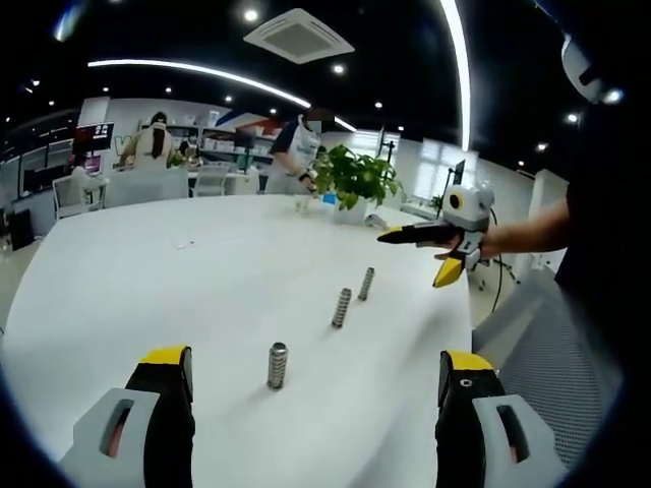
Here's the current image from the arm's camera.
### Find a potted plant and give the pixel.
351,178

### Which is farther out, pixel 318,175 or pixel 423,168?
pixel 423,168

